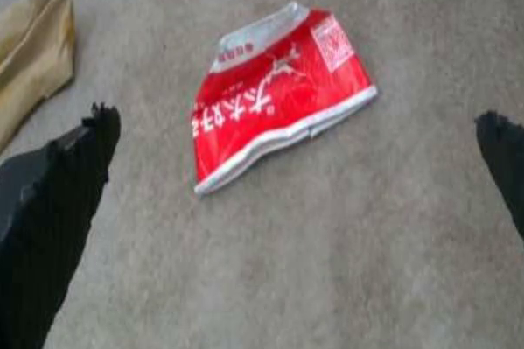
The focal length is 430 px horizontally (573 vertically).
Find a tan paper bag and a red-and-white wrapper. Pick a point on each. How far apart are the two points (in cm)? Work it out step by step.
Tan paper bag: pixel (17, 63), depth ≈ 47.5 cm
Red-and-white wrapper: pixel (285, 76), depth ≈ 38.6 cm
Gap in the image plane ≈ 29.7 cm
Depth gap = 47.5 − 38.6 = 8.9 cm
Distance = √(gap in the image plane² + depth gap²) = √(29.7² + 8.9²) = 31.0 cm
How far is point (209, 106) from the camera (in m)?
0.39
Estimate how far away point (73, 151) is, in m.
0.10
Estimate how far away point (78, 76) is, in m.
0.50
